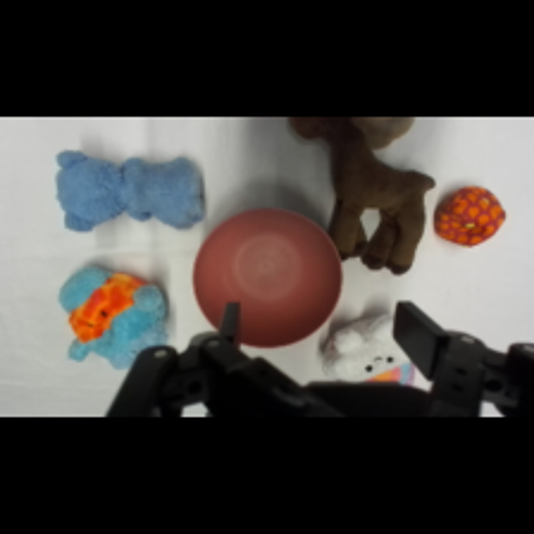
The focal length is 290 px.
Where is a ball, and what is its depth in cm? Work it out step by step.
Pixel: (468, 215)
Opposite edges: (445, 195), (487, 237)
Apparent size = √((487 - 445)² + (237 - 195)²) = 59 px
Actual size ≈ 6.7 cm
Depth = focal length × actual size / apparent size = 290 × 6.7 / 59 = 32.9 cm
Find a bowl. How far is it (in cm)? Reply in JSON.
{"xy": [268, 277], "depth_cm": 39.8}
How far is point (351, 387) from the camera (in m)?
0.084
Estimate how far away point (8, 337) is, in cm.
42.8
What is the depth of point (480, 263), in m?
0.395
